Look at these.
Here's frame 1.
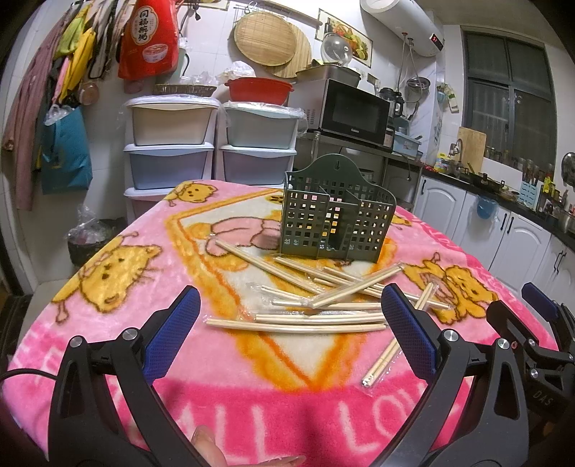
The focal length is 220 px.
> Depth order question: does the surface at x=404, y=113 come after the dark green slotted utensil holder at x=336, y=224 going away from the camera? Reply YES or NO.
YES
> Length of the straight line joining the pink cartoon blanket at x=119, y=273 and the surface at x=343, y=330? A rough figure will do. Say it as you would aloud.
Two hundred ninety-two millimetres
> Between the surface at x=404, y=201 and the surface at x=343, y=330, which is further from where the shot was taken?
The surface at x=404, y=201
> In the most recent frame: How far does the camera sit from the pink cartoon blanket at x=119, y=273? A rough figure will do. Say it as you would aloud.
Two hundred thirty-four millimetres
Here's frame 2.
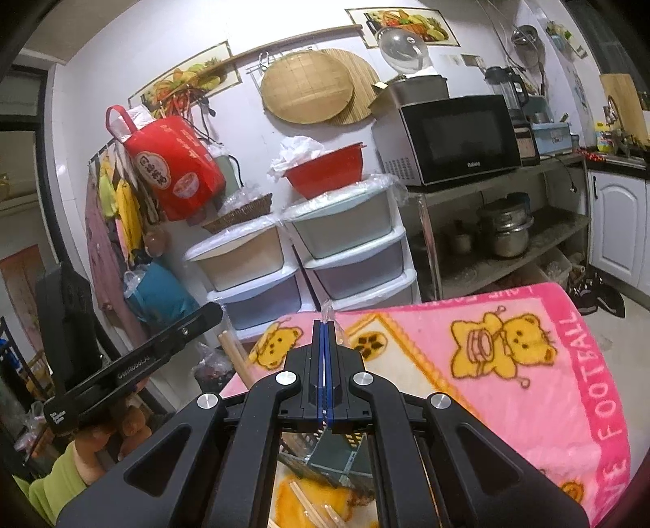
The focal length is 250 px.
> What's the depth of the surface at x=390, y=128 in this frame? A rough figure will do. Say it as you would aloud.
Seven hundred forty-one millimetres
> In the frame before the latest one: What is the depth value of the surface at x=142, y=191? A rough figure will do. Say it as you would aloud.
Six hundred seventy-three millimetres
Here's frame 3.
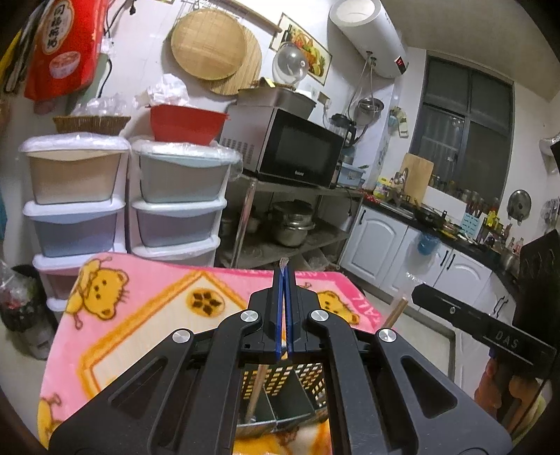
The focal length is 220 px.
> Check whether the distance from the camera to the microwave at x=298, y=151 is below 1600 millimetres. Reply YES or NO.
YES
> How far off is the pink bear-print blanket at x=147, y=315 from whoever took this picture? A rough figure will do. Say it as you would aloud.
Three hundred forty-seven millimetres
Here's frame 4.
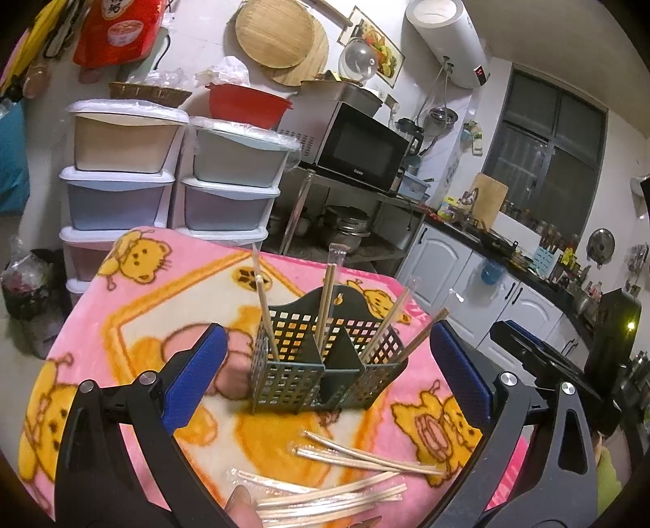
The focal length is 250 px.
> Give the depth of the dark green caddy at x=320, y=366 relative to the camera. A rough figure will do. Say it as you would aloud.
Two hundred forty millimetres
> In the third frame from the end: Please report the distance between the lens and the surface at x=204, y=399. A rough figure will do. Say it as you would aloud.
Sixty-five millimetres
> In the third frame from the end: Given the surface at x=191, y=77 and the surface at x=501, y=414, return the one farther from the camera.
The surface at x=191, y=77
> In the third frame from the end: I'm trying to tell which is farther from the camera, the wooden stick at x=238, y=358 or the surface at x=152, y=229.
The surface at x=152, y=229
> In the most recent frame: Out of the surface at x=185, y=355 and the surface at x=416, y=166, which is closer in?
The surface at x=185, y=355
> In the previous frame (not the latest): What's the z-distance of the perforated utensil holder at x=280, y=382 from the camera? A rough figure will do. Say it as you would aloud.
Two hundred forty-two millimetres
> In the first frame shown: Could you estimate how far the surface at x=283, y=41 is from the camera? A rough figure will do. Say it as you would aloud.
Nine hundred seventeen millimetres
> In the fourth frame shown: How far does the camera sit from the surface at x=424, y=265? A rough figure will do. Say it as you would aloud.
One thousand seven hundred twenty-six millimetres
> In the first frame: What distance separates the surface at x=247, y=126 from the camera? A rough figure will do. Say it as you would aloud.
Seven hundred sixty-nine millimetres
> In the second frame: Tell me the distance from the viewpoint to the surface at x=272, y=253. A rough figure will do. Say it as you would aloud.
Seven hundred eighty-three millimetres
